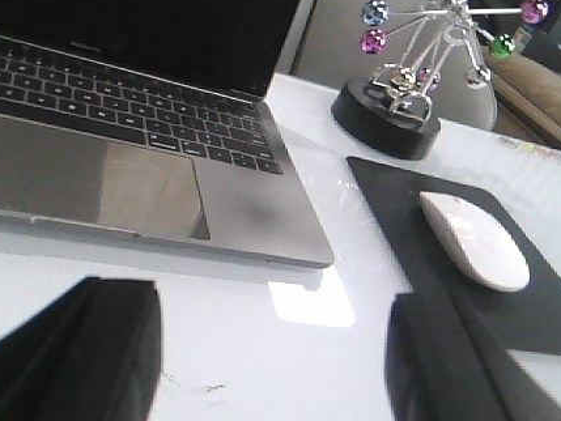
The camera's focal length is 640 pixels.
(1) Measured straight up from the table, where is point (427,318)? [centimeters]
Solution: 17 centimeters.
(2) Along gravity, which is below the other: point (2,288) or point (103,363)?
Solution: Point (2,288).
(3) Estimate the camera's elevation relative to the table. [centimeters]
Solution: 23 centimeters.
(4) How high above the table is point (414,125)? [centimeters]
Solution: 3 centimeters.
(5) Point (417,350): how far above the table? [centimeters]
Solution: 17 centimeters.
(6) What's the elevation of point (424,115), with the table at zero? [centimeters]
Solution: 4 centimeters.
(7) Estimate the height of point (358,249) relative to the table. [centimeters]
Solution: 0 centimeters.
